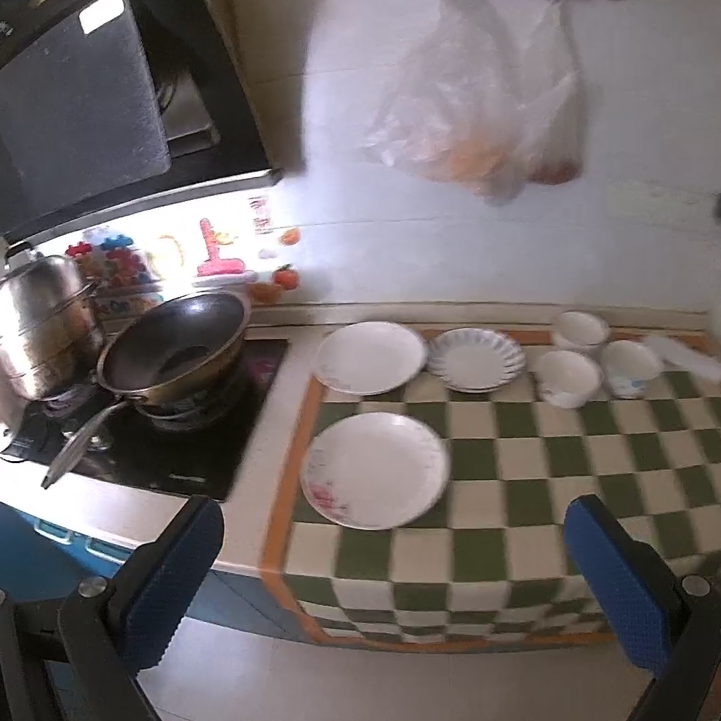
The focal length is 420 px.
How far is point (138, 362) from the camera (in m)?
0.684
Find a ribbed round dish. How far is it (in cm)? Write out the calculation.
Position in the image: (470, 360)
Opposite edges: (429, 360), (526, 360)
Size in the image = 526 − 429 = 97 px
Real size ≈ 18.1 cm
Depth = focal length × real size ÷ size in the image = 420 × 18.1 ÷ 97 = 78.4 cm
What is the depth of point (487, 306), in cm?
84.0
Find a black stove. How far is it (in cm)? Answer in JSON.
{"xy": [181, 449], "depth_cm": 63.9}
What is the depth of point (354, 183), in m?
0.686
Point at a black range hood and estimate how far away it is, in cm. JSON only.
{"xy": [118, 123], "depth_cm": 40.0}
